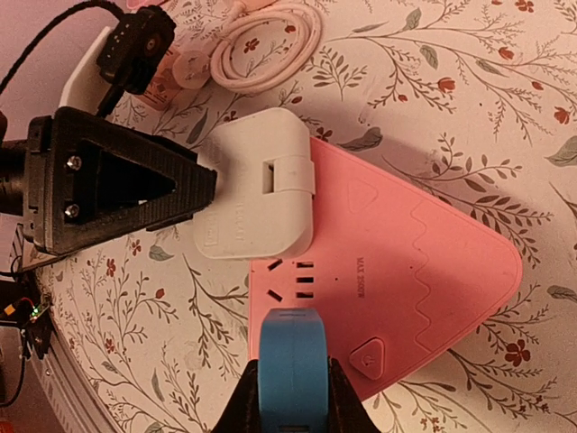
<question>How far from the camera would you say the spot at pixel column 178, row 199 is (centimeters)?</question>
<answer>The depth is 12.0 cm.</answer>
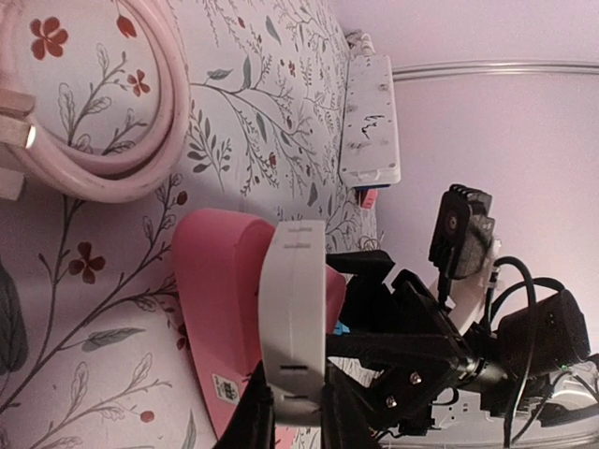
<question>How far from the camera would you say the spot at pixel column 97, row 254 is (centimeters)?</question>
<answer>The depth is 9.7 cm.</answer>
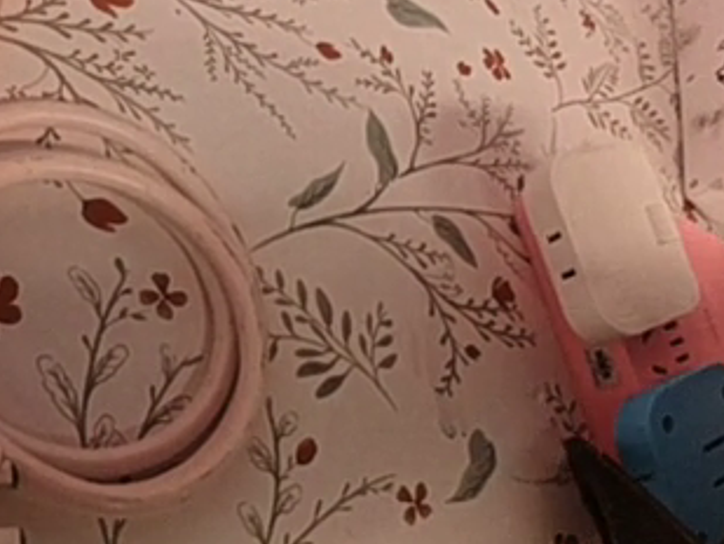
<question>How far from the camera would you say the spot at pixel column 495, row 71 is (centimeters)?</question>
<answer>The depth is 32.9 cm.</answer>
